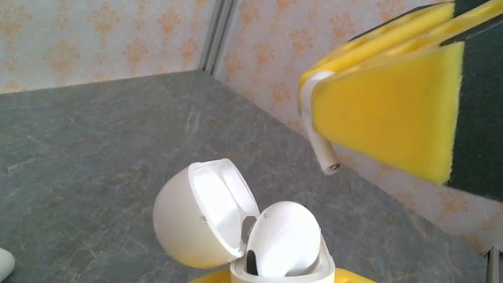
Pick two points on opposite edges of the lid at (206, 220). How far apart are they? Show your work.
Real span ~ 1.9 cm
Opposite edges: (182, 171), (227, 261)
Apparent span = sqrt((227 - 182)**2 + (261 - 171)**2) = 101 px
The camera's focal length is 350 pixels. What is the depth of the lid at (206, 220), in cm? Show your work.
Depth = focal length * real span / apparent span = 350 * 1.9 / 101 = 6.6 cm
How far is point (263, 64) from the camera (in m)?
0.79
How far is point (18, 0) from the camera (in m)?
0.47
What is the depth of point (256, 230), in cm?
7.0
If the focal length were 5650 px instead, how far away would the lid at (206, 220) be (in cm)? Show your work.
Depth = focal length * real span / apparent span = 5650 * 1.9 / 101 = 106.3 cm
